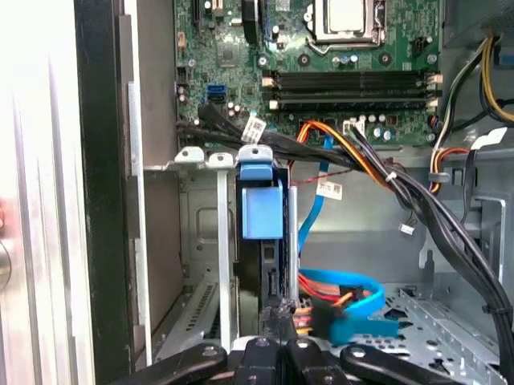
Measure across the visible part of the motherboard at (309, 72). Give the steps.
Physical span ≈ 23.5 cm
Edge pixels: (177, 72), (438, 72)
Span in the image = 438 − 177 = 261 px
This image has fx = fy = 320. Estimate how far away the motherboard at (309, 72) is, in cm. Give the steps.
Depth = focal length × physical span / span in the image = 320 × 23.5 / 261 = 28.8 cm
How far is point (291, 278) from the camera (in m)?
0.178
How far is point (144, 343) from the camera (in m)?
0.164
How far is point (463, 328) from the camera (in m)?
0.252
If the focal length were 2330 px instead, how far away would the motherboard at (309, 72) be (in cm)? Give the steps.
Depth = focal length × physical span / span in the image = 2330 × 23.5 / 261 = 209.8 cm
